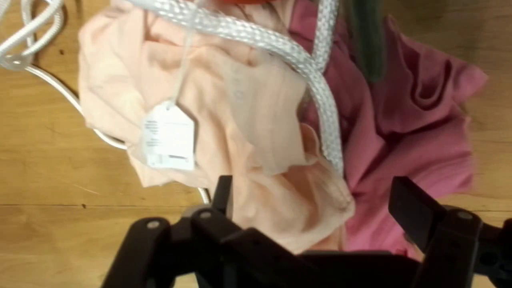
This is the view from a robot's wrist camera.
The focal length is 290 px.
From the middle of the image, which direction, left or right, should a sideways sweep go so that it reaches the border having never met the white tag at x=168, y=126?
Answer:
Right.
Which side edge of the image, right or left, would the magenta-pink cloth at x=404, y=120 reach if pushed sideways along the longest route out?
Answer:
Left.
